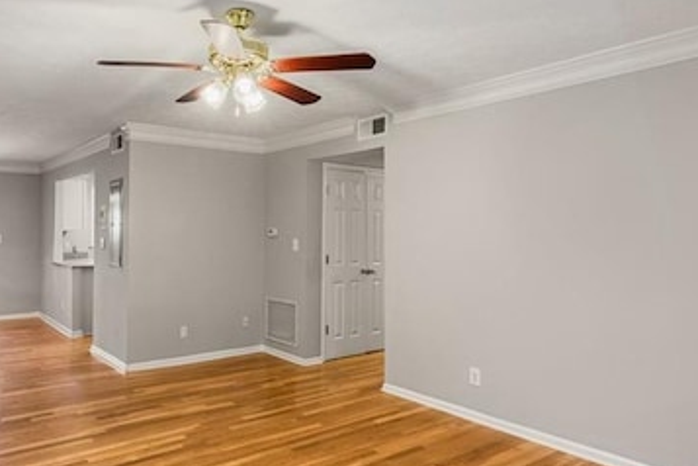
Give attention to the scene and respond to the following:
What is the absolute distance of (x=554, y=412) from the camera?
13.1 feet

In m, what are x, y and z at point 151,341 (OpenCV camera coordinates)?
(-1.99, 1.09, 5.35)

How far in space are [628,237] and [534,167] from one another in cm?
72

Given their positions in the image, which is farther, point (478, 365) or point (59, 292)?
point (59, 292)

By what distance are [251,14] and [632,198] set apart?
8.19 ft

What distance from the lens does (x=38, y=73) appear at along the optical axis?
3.34 metres

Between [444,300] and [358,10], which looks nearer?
[358,10]

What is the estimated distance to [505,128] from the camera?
4.18 metres

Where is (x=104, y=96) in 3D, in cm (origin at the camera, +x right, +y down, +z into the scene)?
(-191, -106, 402)

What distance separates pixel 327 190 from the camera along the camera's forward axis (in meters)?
5.92

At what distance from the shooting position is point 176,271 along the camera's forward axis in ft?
18.2

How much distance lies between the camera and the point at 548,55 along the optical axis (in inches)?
141

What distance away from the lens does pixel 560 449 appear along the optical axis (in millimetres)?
3958

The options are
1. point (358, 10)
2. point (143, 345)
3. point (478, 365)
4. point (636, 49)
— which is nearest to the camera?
point (358, 10)

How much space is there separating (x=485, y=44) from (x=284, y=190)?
3.15m

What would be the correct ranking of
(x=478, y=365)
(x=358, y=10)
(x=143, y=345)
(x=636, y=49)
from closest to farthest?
(x=358, y=10)
(x=636, y=49)
(x=478, y=365)
(x=143, y=345)

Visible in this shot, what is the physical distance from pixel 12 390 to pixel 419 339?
138 inches

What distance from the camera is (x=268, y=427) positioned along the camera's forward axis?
3.99 metres

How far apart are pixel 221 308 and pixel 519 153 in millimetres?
3406

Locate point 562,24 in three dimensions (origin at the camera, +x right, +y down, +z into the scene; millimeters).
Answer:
(1066, -1086, 3096)

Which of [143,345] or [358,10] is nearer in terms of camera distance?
[358,10]

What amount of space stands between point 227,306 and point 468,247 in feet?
9.13

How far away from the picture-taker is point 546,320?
403 cm
